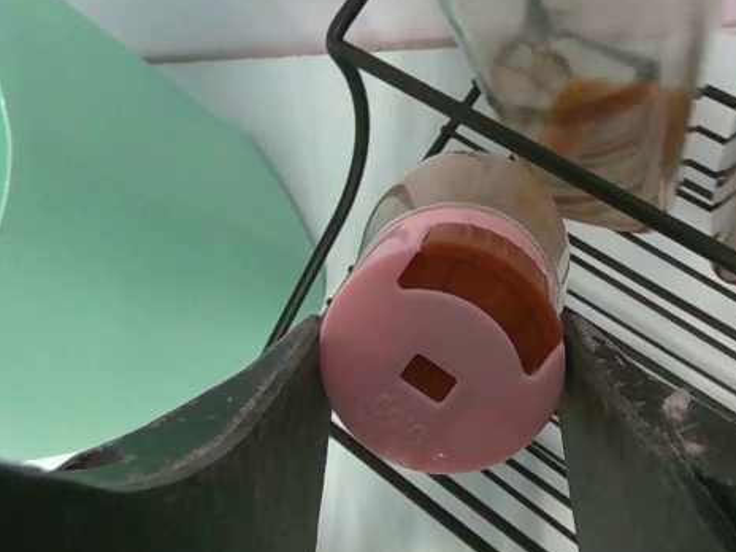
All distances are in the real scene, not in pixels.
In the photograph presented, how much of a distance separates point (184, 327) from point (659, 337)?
0.831 feet

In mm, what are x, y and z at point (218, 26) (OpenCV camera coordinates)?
(-103, -175, 484)

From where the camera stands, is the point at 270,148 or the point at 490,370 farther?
the point at 270,148

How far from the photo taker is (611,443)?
0.288 feet

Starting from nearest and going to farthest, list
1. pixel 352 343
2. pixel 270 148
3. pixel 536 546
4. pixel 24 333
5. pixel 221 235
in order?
pixel 352 343, pixel 24 333, pixel 221 235, pixel 536 546, pixel 270 148

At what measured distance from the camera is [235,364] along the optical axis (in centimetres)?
39.7

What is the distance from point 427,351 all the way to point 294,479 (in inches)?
1.33

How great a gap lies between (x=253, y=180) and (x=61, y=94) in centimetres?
16.6

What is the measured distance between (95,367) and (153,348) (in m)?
0.028

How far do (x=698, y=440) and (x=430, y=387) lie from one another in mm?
56

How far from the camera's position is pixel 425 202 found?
0.141m

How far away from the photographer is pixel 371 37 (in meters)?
0.468

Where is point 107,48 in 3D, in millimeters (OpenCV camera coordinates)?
(-122, -107, 332)

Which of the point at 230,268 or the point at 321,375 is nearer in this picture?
the point at 321,375

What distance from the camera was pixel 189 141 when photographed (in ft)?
1.162

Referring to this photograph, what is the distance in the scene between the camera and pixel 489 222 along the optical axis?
0.131 meters

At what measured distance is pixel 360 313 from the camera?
124 millimetres

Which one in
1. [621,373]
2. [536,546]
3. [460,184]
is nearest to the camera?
[621,373]

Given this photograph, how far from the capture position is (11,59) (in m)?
0.237

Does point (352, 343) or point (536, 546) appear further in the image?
point (536, 546)

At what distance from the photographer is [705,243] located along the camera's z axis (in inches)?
6.00

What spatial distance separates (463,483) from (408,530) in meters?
0.045

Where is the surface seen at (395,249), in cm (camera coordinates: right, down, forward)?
(0.5, -0.5, 12.3)
